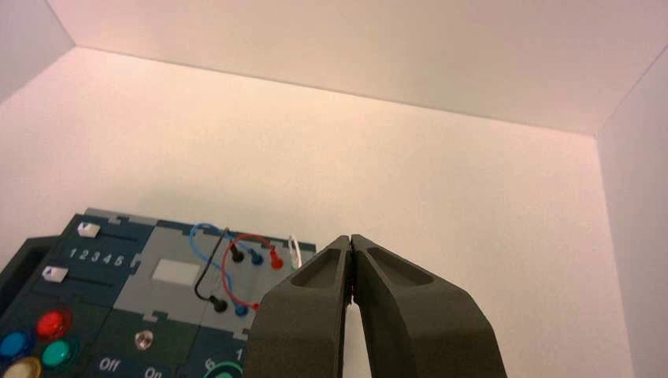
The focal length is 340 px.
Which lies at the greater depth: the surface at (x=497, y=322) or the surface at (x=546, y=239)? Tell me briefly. The surface at (x=546, y=239) is the farther one.
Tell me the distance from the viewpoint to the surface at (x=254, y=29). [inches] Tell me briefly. Estimated at 24.7 in.
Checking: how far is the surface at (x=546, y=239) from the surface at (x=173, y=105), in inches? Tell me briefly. They're about 27.5 in apart.
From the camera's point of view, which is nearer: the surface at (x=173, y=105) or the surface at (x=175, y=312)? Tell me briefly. It's the surface at (x=175, y=312).
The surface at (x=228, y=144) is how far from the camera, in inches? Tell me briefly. Estimated at 23.8 in.
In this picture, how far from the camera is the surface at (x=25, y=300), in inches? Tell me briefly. Roughly 14.2 in from the viewpoint.
